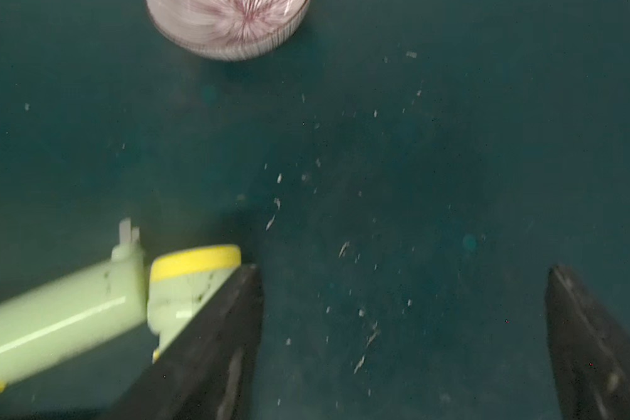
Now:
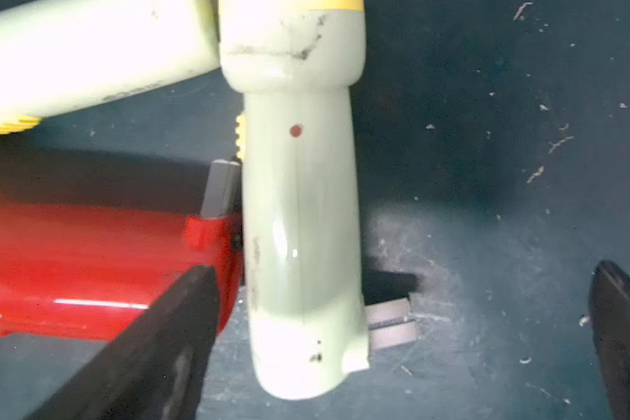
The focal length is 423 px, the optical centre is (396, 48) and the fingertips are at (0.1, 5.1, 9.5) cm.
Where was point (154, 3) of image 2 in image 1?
[108, 281]
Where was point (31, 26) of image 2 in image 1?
[23, 310]
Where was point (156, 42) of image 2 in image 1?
[107, 308]
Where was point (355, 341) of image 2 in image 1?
out of view
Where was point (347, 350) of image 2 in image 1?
out of view
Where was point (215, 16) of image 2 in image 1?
[146, 284]
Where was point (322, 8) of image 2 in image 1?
[213, 267]
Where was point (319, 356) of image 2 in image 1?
out of view
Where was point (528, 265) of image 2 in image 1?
out of view
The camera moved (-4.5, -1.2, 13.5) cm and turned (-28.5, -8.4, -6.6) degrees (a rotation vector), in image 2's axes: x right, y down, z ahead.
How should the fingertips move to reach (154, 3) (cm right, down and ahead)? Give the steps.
In image 1: (108, 281)
Lens distortion: small
Without the rotation = (108, 281) rotated by (28.5, 8.4, 6.6) degrees = (206, 18)
Shift in x = 206 - 154 = 52 px
Pixels from centre = 206 - 396 = -190 px
Depth = (focal length × move right - pixels from centre × move ahead) / shift = (423 × (-4.5) - (-190) × 13.5) / 52 = (-1903.5 - (-2565)) / 52 = 661.5 / 52 = 12.7 cm
Right of the camera = (x - centre x) × depth / focal length = (154 - 396) × 12.7 / 423 = -7.3 cm
Down from the camera = (y - centre y) × depth / focal length = (3 - 48) × 12.7 / 423 = -1.4 cm
Offset = (right, down, depth) - fingertips = (-7.3, -1.4, 12.7) - (0.1, 5.1, 9.5) = (-7.4, -6.5, 3.2) cm
Is that point where the fingertips would close? no
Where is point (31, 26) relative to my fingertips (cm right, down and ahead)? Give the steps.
In image 1: (23, 310)
Lens distortion: small
Without the rotation = (23, 310) rotated by (28.5, 8.4, 6.6) degrees = (147, 30)
Shift in x = 147 - 31 = 116 px
Pixels from centre = 147 - 396 = -249 px
Depth = (focal length × move right - pixels from centre × move ahead) / shift = (423 × (-4.5) - (-249) × 13.5) / 116 = (-1903.5 - (-3361.5)) / 116 = 1458 / 116 = 12.6 cm
Right of the camera = (x - centre x) × depth / focal length = (31 - 396) × 12.6 / 423 = -10.9 cm
Down from the camera = (y - centre y) × depth / focal length = (26 - 48) × 12.6 / 423 = -0.7 cm
Offset = (right, down, depth) - fingertips = (-10.9, -0.7, 12.6) - (0.1, 5.1, 9.5) = (-11.0, -5.8, 3.1) cm
Is that point where the fingertips would close? no
